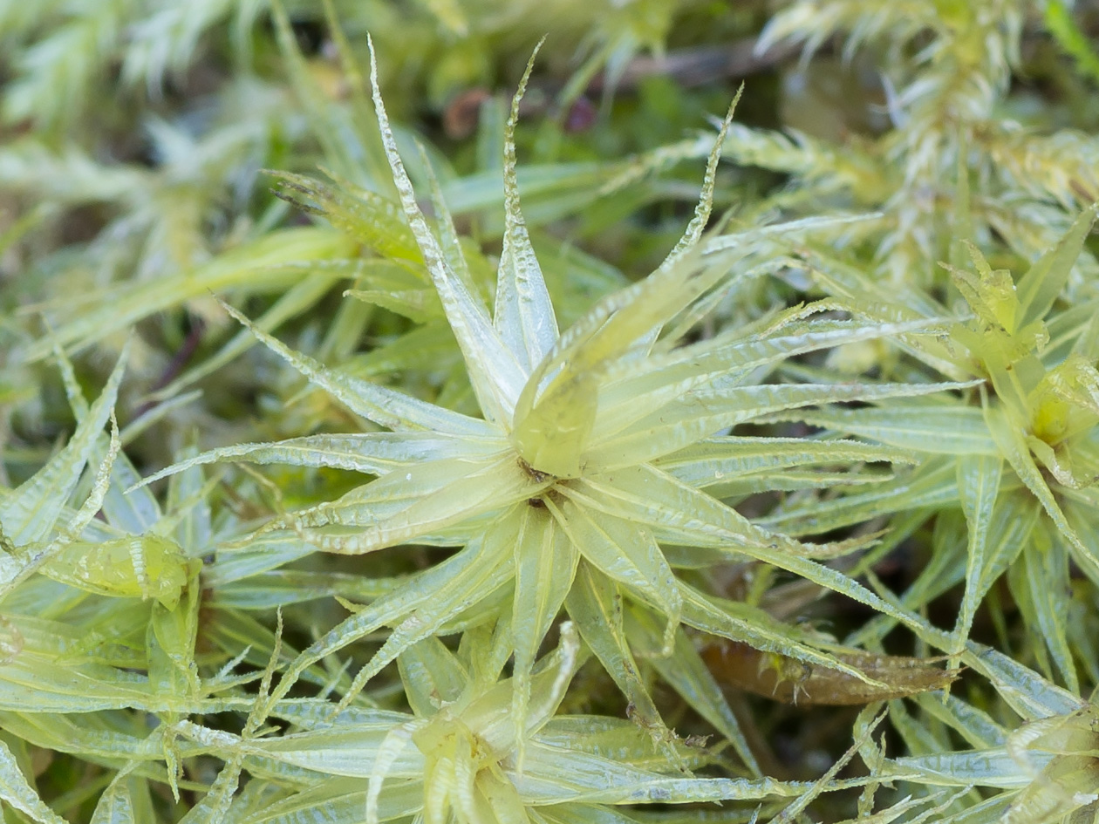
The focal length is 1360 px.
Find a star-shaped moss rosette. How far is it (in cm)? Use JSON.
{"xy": [576, 459], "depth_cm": 2.9}
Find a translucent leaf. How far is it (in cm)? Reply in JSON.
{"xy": [455, 296], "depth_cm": 3.0}
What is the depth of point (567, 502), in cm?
2.9
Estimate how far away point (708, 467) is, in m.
0.029
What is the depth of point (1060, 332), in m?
0.033
